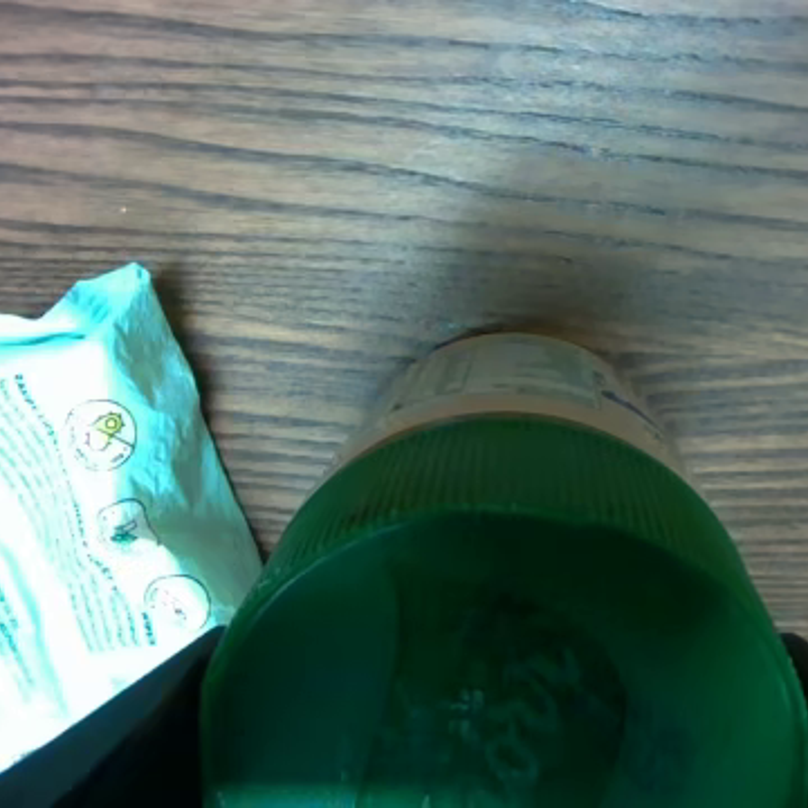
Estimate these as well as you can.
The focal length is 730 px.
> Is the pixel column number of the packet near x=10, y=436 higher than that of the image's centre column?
no
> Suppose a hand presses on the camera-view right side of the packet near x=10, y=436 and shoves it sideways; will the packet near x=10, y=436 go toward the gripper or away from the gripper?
away from the gripper
